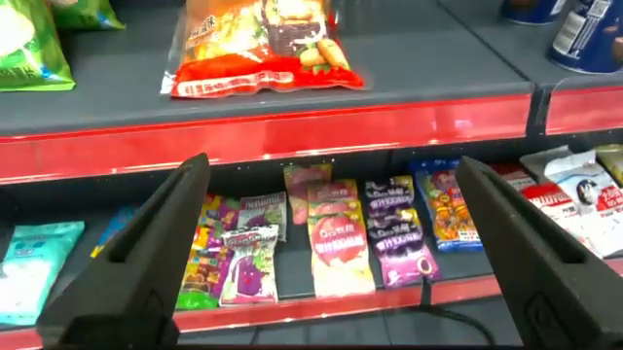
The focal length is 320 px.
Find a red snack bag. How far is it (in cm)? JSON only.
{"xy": [263, 45], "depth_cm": 28.4}
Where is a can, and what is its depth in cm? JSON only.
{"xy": [587, 47], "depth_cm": 30.0}
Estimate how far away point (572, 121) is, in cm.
30.4
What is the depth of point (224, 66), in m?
0.289
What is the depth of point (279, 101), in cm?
28.3
